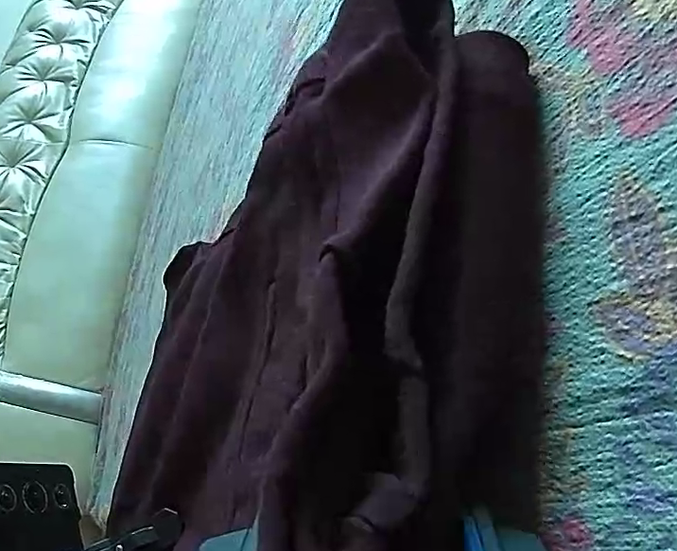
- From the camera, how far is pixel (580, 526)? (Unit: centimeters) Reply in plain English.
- From the lens, pixel (580, 526) is about 9.8 cm away.
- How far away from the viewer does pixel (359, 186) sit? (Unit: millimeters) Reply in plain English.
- From the viewpoint of this photo, pixel (359, 186) is 141 mm away.
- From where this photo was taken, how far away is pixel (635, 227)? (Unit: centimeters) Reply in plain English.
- Along the camera's viewing axis, pixel (635, 227) is 10.4 cm out.
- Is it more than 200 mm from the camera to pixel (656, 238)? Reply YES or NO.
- NO
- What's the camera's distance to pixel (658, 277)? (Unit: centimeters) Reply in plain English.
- Measured from the camera, pixel (658, 277) is 9.7 cm away.
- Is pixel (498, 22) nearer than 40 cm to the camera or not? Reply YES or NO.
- YES
